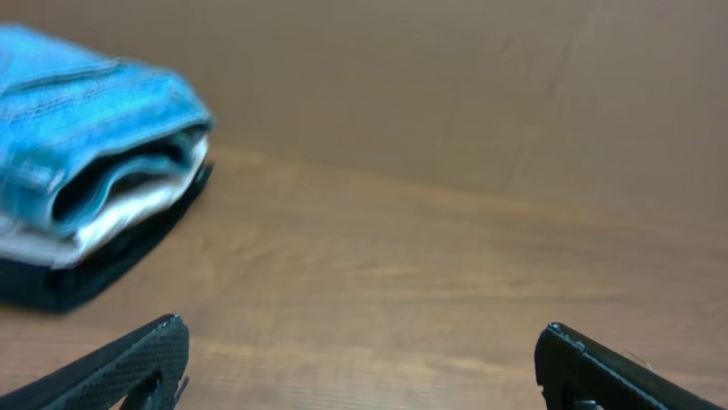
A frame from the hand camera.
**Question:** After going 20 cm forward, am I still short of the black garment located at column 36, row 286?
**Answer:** no

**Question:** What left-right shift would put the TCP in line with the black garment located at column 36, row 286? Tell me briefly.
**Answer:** Maybe 23.4 cm left.

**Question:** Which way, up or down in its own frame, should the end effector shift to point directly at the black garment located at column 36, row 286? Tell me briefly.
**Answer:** The gripper should go down.

